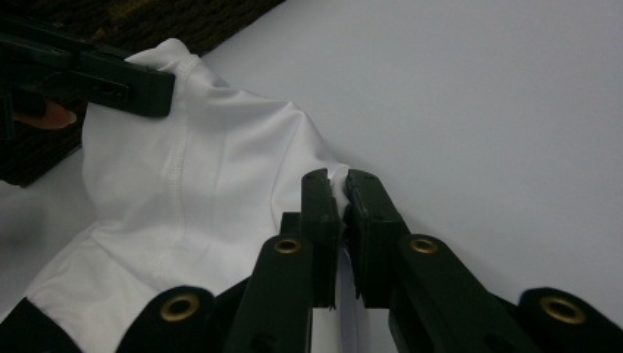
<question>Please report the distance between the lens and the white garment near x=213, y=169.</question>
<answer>6.6 in</answer>
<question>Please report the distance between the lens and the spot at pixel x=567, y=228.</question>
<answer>6.2 in</answer>
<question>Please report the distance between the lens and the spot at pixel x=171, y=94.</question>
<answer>6.4 in</answer>
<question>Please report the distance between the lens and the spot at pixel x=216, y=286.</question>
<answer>6.8 in</answer>
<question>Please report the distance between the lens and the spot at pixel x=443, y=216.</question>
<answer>6.9 in</answer>
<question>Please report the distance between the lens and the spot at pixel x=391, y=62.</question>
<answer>10.2 in</answer>
